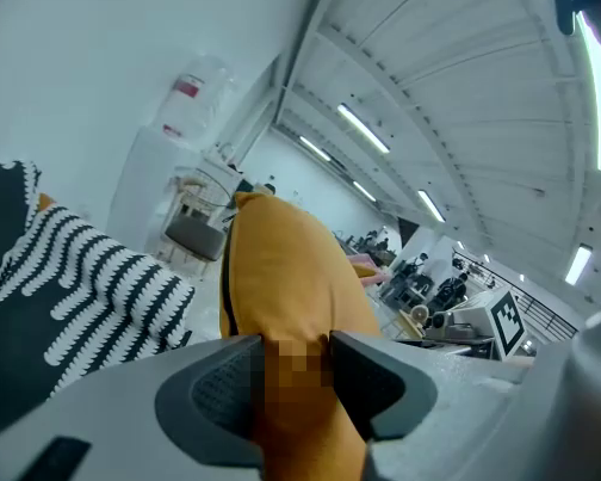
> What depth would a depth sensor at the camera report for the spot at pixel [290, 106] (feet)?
15.1 ft
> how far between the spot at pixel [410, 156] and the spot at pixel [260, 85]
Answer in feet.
10.6 ft
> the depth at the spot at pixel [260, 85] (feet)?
8.4 ft
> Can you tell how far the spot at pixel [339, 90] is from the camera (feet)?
9.0 ft
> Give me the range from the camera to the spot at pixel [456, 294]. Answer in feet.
9.1 ft
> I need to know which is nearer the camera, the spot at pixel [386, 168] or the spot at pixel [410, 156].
The spot at pixel [410, 156]
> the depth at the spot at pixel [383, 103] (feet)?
7.9 ft
